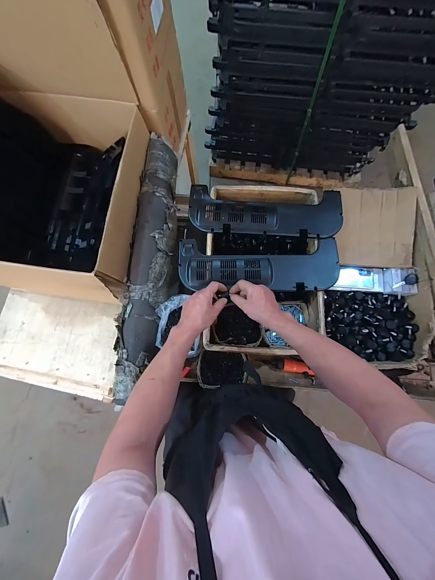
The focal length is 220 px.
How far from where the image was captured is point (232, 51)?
3.171ft

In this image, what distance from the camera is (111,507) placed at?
0.838 ft

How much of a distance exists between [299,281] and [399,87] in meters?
1.553

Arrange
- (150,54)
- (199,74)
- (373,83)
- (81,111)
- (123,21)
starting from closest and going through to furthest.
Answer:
1. (123,21)
2. (150,54)
3. (81,111)
4. (373,83)
5. (199,74)

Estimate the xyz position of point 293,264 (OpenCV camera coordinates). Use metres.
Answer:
(0.230, -0.075, 0.655)

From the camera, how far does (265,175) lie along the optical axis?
1630mm

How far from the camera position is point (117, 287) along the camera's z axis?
2.260 ft

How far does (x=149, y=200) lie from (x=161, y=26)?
0.485 meters

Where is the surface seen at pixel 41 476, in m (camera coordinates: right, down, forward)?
(-1.134, 1.206, 1.399)

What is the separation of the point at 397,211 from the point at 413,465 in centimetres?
75.3

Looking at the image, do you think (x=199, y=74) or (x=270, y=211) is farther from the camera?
(x=199, y=74)

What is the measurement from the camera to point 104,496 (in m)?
0.266

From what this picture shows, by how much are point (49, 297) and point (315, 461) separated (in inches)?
38.60

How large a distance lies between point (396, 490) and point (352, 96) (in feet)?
7.281

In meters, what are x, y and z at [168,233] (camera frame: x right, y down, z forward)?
(-0.156, -0.179, 0.688)

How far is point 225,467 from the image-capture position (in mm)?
263

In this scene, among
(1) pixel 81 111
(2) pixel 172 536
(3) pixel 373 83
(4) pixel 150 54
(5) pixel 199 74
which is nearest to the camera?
(2) pixel 172 536

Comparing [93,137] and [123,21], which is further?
[93,137]

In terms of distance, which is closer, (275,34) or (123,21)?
(123,21)

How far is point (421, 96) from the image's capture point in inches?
43.81

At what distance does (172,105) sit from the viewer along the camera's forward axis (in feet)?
2.651

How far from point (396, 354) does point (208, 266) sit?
64.6cm

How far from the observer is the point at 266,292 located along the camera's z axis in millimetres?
531
